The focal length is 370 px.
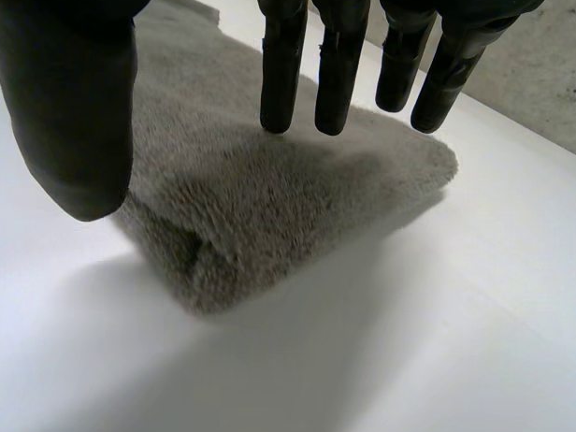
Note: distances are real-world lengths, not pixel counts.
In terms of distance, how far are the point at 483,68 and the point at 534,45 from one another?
7.7cm

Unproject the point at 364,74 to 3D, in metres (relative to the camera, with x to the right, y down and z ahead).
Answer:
(0.109, -0.202, 0.526)

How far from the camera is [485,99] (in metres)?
0.66

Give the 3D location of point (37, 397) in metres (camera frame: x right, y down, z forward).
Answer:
(-0.090, 0.065, 0.129)

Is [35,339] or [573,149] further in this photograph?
[573,149]

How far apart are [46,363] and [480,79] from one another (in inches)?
29.09

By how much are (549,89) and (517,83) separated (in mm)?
47

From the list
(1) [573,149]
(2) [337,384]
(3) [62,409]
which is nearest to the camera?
(3) [62,409]

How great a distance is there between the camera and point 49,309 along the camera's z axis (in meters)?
0.15

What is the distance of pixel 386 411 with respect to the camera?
164 millimetres

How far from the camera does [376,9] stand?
0.75m

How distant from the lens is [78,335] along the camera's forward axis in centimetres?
14.8

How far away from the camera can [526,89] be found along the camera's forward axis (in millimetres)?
614

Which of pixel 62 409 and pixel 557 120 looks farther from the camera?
pixel 557 120

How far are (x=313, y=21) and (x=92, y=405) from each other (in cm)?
74.7

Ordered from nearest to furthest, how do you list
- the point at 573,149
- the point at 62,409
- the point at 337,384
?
1. the point at 62,409
2. the point at 337,384
3. the point at 573,149

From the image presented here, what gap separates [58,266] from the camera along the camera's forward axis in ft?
0.54

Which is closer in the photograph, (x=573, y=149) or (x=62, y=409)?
(x=62, y=409)

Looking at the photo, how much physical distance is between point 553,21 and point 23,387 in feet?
2.50

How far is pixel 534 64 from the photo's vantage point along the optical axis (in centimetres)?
59.9

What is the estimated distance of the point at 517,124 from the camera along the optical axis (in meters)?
0.62

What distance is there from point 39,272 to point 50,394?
0.06m

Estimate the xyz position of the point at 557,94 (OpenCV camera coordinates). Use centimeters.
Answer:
(42.9, -19.3, 58.9)
